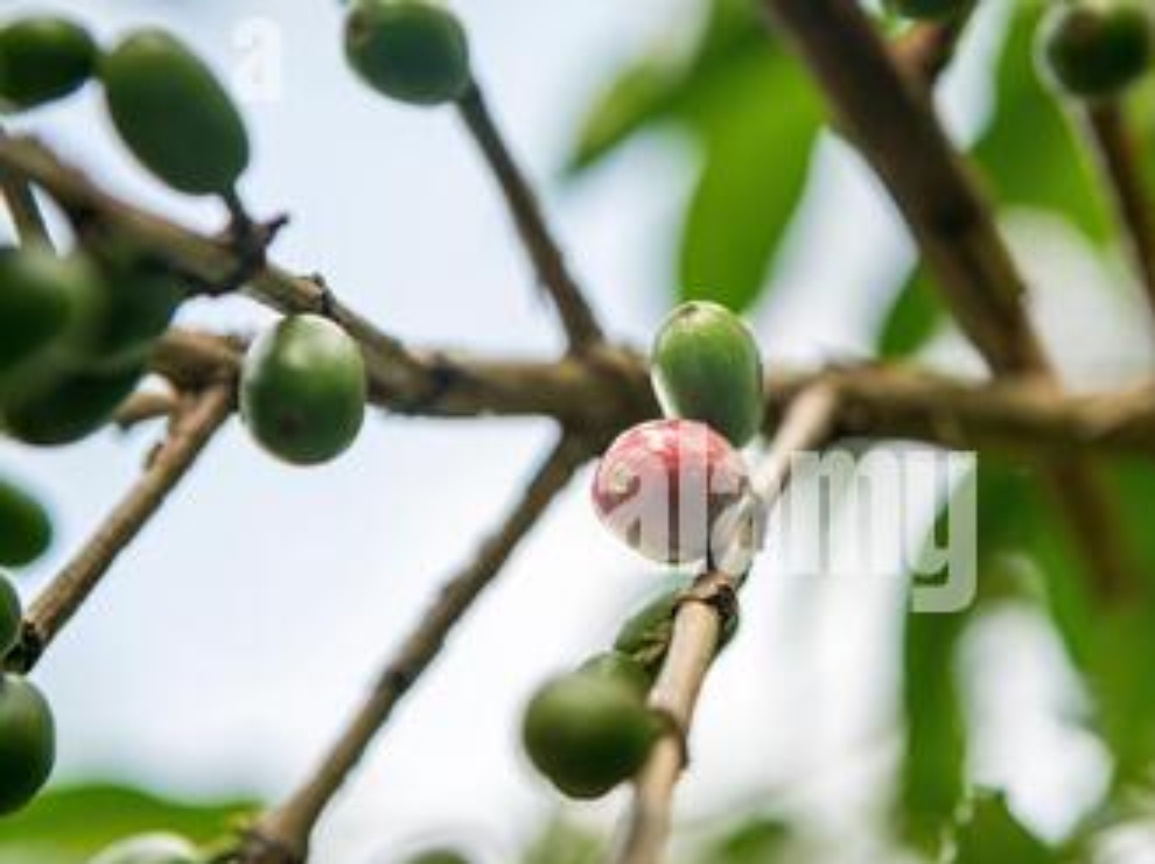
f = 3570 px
(1) Which lies at a shorter distance from the camera: the spot at pixel (481,397) or the red coffee cherry @ (673,491)?
A) the spot at pixel (481,397)
B) the red coffee cherry @ (673,491)
Solution: B
(2) Which sits further from the lens, the thin twig @ (652,792) or the spot at pixel (386,54)?
A) the thin twig @ (652,792)
B) the spot at pixel (386,54)
Solution: B
(3) I'd like the distance from the camera to the green coffee cherry @ (176,113).
A) 0.145 m
B) 0.313 m
C) 0.067 m
Solution: B
(4) need distance the green coffee cherry @ (176,113) to the thin twig @ (652,792)
A) 0.039 m
B) 0.079 m
Solution: B
(5) Find the depth of the spot at pixel (92,64).
A) 1.151 m
B) 0.320 m
C) 2.183 m
D) 0.607 m
Solution: B
(6) How much distance separates the camera from the spot at pixel (593,690)?
A) 0.290 m
B) 0.138 m
C) 1.293 m
D) 0.613 m
Solution: A
